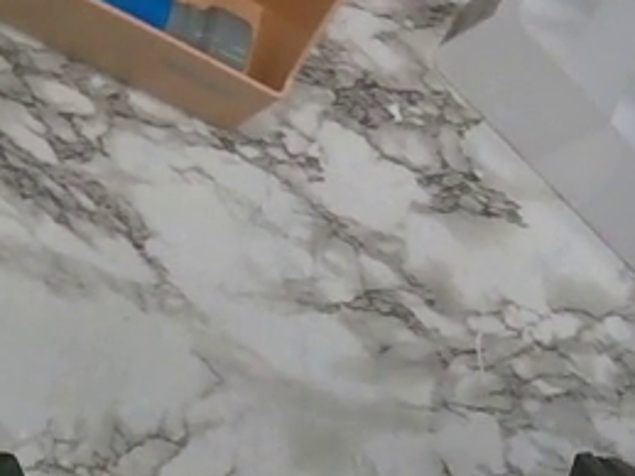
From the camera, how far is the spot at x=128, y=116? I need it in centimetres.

The depth is 38.4 cm.

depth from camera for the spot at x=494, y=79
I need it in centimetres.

About 46.6 cm from the camera.

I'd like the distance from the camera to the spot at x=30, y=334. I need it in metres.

That's 0.344 m.

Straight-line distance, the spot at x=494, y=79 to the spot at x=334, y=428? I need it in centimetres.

It's about 18.4 cm.

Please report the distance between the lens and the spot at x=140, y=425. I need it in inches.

The depth is 14.1 in.

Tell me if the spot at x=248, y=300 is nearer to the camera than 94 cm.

yes

